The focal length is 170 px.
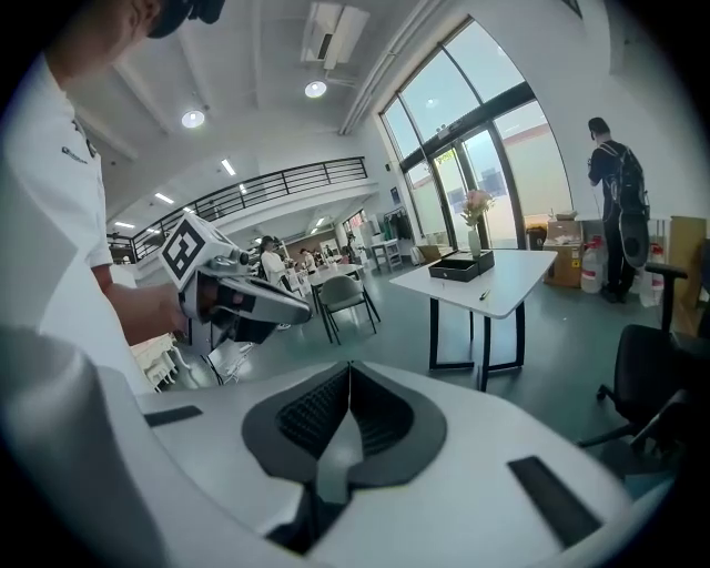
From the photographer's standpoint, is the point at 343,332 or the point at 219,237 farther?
the point at 343,332

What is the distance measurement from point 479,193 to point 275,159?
5.333 meters

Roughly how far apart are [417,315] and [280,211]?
4.150m

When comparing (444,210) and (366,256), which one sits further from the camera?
(366,256)

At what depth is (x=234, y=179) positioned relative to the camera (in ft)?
12.217

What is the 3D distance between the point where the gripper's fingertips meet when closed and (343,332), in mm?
2168

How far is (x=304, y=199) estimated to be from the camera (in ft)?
13.951

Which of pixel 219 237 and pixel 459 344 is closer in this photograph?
pixel 219 237

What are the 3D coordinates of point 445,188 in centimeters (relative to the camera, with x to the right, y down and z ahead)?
(214.4, -214.9, 330.8)

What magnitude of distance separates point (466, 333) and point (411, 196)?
159.04 inches

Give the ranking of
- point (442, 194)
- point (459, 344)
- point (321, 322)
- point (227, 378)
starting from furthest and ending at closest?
point (442, 194) → point (321, 322) → point (227, 378) → point (459, 344)

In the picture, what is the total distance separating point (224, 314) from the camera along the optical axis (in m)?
0.171

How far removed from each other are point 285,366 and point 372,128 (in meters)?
5.972

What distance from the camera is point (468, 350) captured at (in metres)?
1.152

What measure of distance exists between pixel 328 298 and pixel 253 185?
4.389 metres

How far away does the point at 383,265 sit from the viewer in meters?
4.814

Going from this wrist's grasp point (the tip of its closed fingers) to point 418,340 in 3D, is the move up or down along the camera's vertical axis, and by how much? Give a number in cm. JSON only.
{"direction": "down", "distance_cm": 53.1}

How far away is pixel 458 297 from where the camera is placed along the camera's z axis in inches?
22.11

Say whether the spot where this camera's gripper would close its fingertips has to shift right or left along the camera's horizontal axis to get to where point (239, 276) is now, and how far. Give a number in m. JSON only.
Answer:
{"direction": "left", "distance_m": 0.136}

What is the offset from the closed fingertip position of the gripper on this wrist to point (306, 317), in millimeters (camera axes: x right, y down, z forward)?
(-46, -10, 81)

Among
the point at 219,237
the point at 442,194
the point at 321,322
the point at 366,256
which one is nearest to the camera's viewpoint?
the point at 219,237

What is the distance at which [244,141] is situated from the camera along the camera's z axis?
3513 millimetres

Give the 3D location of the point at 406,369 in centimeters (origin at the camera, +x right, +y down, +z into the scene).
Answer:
(43.8, 72.5, 123.7)

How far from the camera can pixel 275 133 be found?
3.764 m

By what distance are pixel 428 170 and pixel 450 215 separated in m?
1.219

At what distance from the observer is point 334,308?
5.967 feet

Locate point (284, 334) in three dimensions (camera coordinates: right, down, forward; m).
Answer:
(-1.144, 0.902, 2.643)
